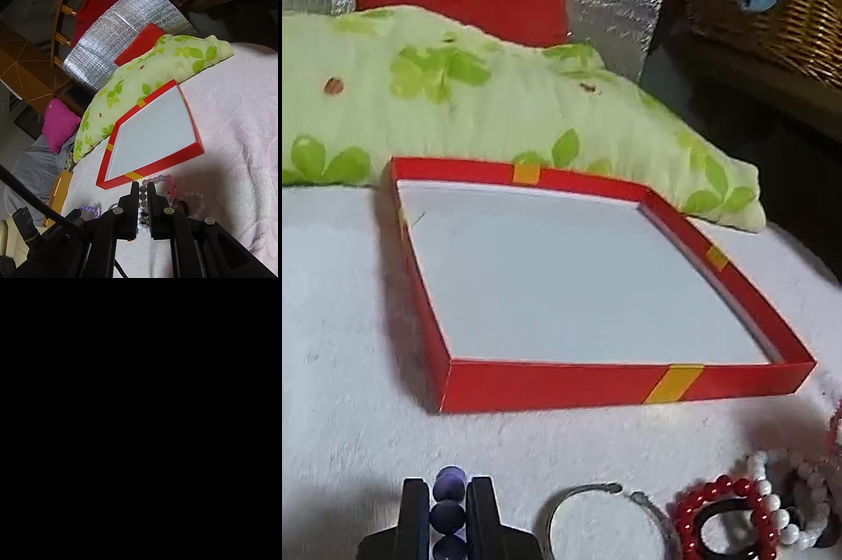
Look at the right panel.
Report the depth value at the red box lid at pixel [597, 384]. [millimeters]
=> approx. 230 millimeters
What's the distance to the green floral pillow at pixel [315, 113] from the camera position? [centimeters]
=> approx. 35.7 centimeters
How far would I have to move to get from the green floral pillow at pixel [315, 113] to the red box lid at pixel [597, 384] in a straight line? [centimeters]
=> approx. 32.2 centimeters
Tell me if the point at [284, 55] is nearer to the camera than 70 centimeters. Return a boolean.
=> true
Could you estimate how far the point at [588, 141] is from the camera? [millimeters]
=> approx. 477 millimeters
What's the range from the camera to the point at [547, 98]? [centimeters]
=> approx. 45.9 centimeters
